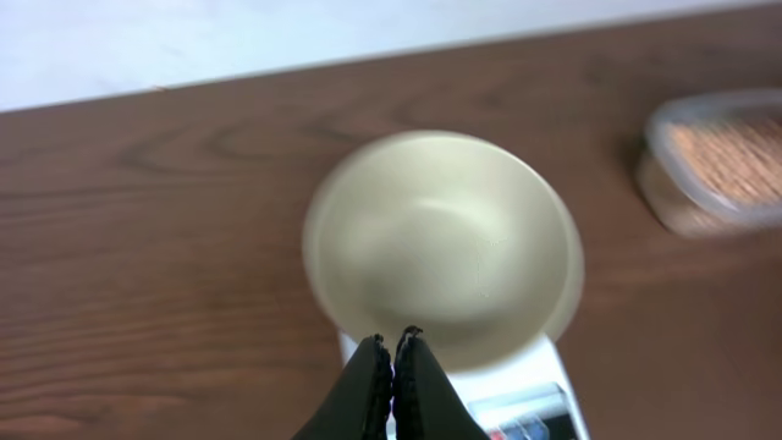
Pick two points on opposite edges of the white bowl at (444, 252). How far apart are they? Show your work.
True size ≈ 14.1 cm
Opposite edges: (421, 328), (478, 139)
Size in the image = √((478 - 421)² + (328 - 139)²) = 197 px
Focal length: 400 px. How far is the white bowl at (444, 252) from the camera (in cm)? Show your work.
Distance from the camera = focal length × true size / size in the image = 400 × 14.1 / 197 = 28.6 cm
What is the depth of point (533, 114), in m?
0.449
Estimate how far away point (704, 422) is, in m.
0.289
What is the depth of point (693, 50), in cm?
51.5
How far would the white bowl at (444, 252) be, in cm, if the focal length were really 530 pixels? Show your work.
Distance from the camera = focal length × true size / size in the image = 530 × 14.1 / 197 = 37.9 cm
